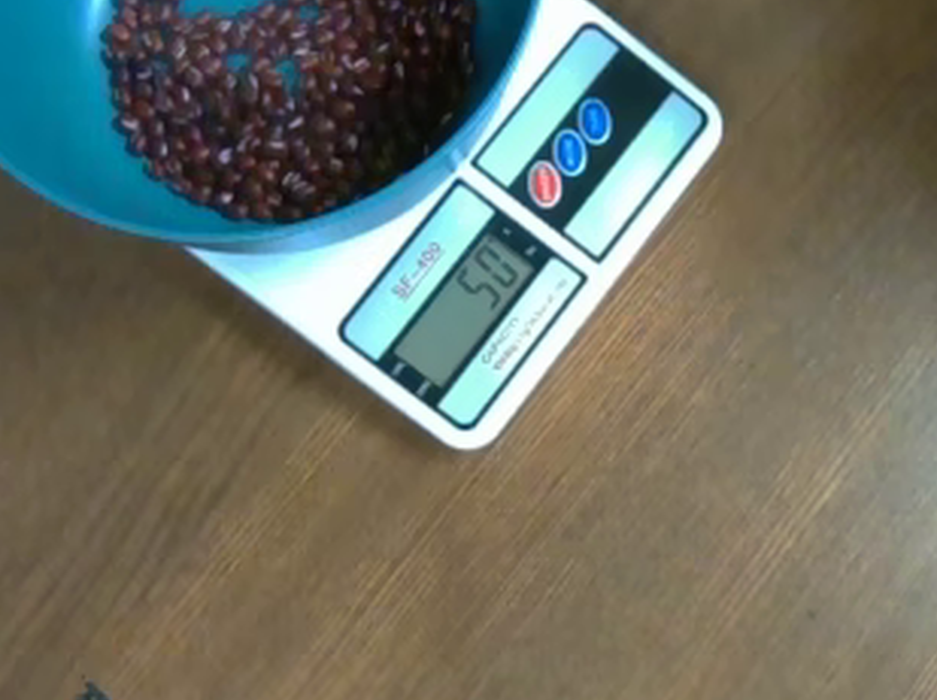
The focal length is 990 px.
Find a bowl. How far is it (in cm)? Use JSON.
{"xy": [219, 46], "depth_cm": 31.5}
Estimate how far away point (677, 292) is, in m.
0.353
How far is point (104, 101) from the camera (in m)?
0.310
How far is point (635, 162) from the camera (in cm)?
34.2
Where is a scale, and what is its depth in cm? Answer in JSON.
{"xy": [507, 274], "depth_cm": 33.3}
